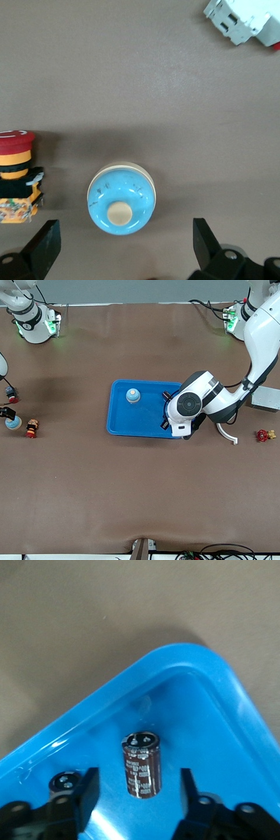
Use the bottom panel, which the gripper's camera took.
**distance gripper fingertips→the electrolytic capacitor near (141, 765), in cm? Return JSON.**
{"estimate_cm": 2.5}

